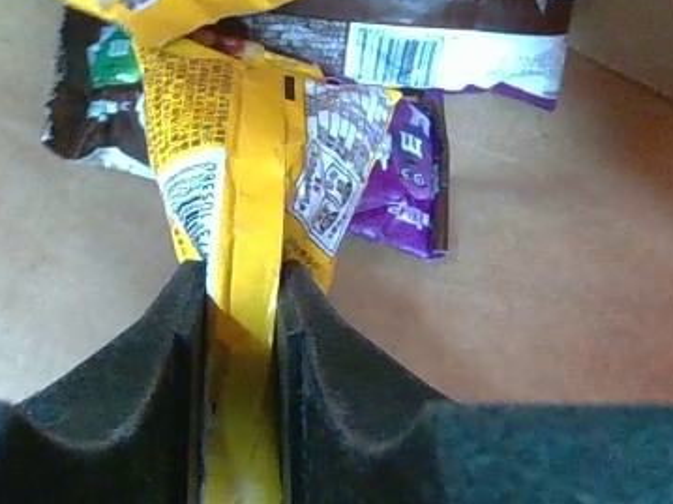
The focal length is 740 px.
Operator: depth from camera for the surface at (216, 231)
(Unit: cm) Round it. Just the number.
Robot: 13
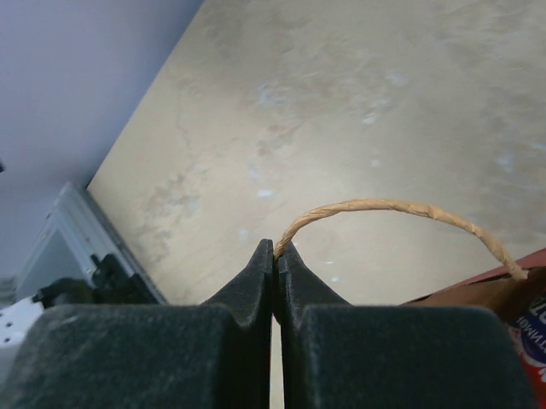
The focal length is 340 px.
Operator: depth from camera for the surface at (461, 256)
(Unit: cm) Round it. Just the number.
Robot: 37
